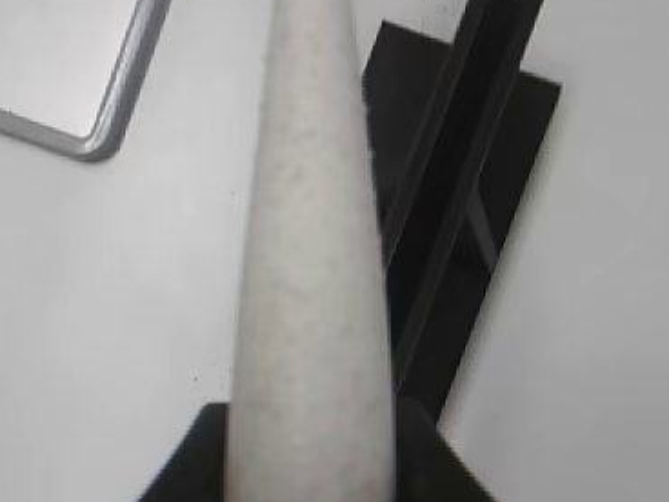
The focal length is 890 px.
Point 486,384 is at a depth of 36.2 centimeters.
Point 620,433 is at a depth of 35.9 centimeters.
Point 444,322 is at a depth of 36.0 centimeters.
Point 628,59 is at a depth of 36.8 centimeters.
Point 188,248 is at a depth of 36.7 centimeters.
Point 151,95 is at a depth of 37.2 centimeters.
